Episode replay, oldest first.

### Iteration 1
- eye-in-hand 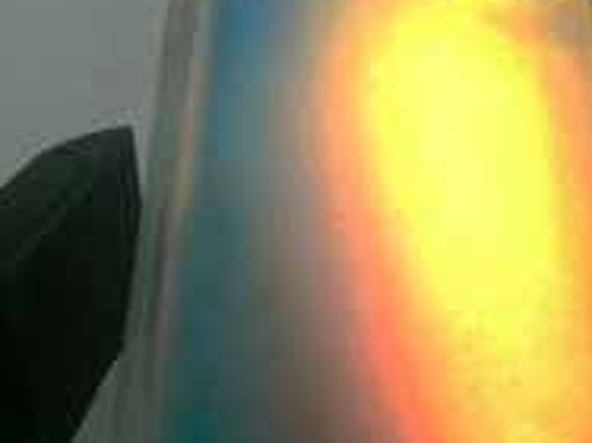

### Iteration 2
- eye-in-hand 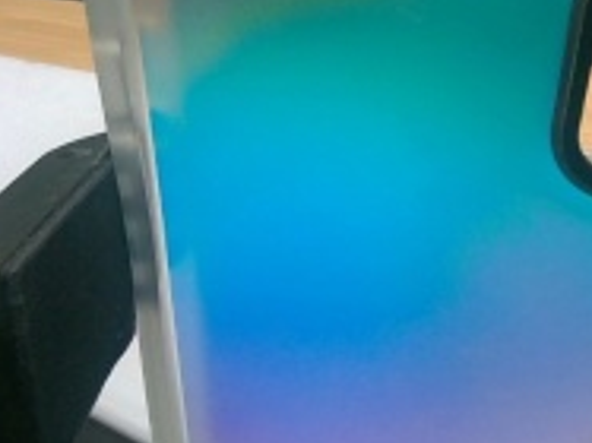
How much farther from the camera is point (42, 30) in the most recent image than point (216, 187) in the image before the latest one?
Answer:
48.3 cm
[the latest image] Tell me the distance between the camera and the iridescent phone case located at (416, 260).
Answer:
8.7 cm
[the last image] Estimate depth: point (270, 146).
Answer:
8.2 cm
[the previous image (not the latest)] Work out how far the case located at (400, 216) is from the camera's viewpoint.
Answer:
9.1 cm
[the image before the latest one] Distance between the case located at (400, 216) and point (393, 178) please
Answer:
0.6 cm
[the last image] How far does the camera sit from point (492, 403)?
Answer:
9.6 cm
